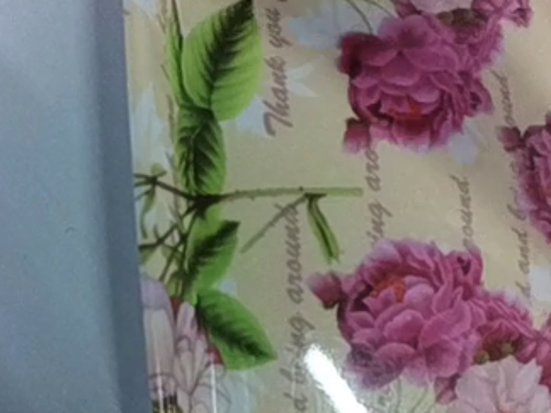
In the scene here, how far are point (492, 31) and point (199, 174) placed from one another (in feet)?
0.240

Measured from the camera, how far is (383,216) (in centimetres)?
10.8

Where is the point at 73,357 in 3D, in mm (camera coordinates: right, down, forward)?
(-35, 26, 93)

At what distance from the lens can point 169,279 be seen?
9.7 cm

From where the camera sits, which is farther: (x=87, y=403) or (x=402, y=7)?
(x=402, y=7)

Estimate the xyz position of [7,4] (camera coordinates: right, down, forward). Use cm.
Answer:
(-5.0, -4.0, 9.8)

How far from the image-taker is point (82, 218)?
9.7 centimetres

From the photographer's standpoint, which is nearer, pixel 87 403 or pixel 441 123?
pixel 87 403

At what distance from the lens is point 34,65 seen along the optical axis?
0.098 m

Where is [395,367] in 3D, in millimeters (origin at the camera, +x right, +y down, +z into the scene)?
(23, 30, 105)

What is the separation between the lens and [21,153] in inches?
3.76

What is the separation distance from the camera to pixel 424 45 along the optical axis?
0.116 meters

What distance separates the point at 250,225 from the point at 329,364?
0.095 ft

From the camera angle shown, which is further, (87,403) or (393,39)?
(393,39)

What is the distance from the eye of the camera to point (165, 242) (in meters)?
0.097

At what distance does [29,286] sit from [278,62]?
61 mm

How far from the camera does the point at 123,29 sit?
0.339 ft

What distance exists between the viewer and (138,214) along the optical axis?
0.320 feet

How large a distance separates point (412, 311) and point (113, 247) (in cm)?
5.7

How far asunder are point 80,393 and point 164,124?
50 mm

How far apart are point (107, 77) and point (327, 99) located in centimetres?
4.1
